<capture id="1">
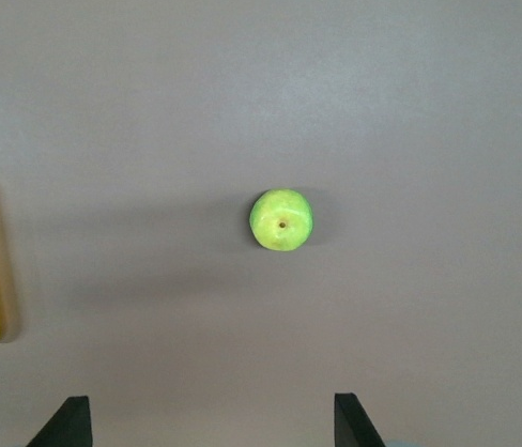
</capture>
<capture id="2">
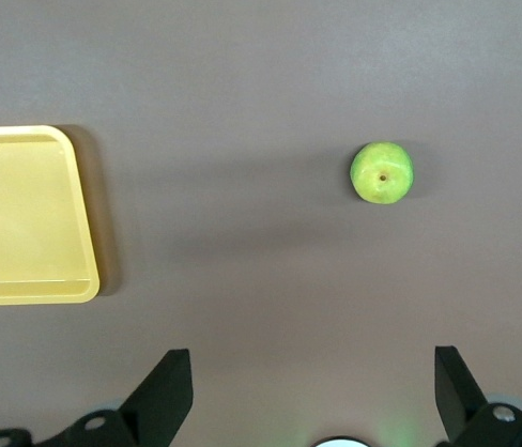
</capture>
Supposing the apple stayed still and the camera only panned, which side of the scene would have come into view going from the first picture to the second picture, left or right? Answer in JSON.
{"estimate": "left"}
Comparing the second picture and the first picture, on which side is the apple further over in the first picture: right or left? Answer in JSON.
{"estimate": "left"}
